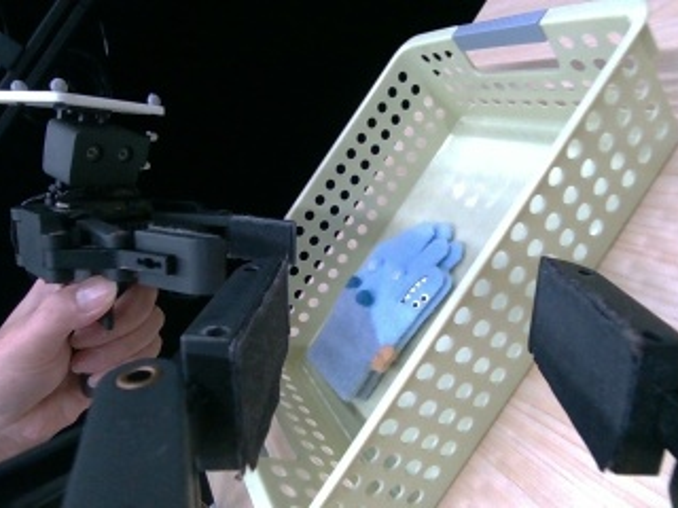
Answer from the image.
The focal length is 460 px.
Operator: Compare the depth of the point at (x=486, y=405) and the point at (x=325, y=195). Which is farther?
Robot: point at (x=325, y=195)
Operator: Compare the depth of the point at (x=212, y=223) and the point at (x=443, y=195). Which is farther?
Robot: point at (x=443, y=195)
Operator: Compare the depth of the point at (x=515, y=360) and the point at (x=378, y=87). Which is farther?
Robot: point at (x=378, y=87)
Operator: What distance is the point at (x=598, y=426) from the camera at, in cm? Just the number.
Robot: 7
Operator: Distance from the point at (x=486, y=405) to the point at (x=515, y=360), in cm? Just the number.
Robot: 3
